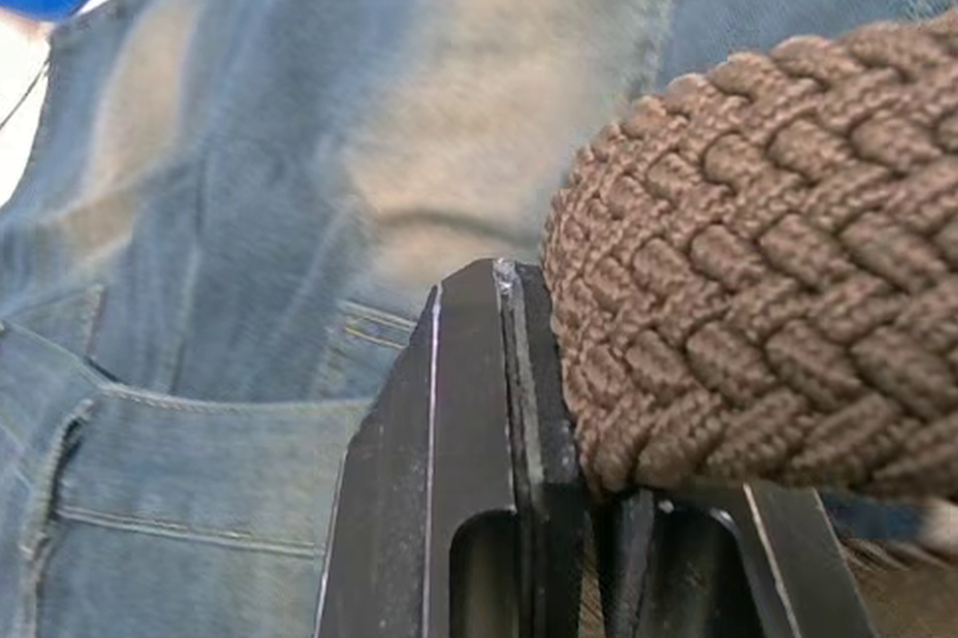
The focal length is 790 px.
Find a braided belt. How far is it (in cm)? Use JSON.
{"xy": [863, 307], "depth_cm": 5.5}
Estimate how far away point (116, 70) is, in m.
0.48
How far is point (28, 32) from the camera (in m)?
0.64
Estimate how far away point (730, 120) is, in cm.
6.4
